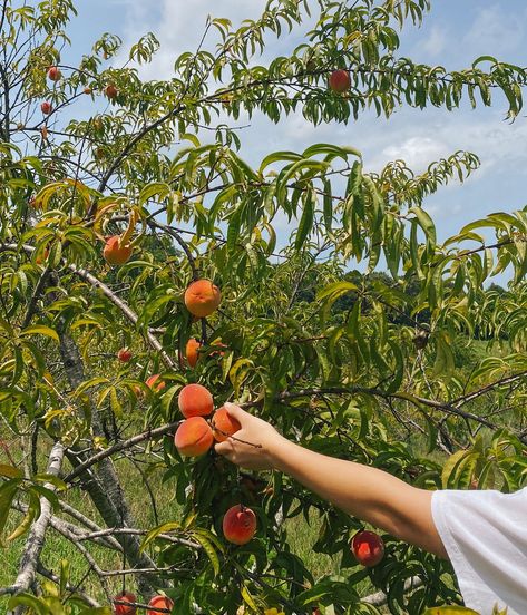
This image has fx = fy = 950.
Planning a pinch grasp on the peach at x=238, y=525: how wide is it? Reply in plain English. That'd be about 6 centimeters.
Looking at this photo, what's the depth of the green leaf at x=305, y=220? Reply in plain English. Its depth is about 156 centimeters.
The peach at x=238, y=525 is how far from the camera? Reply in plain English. About 173 centimeters from the camera.
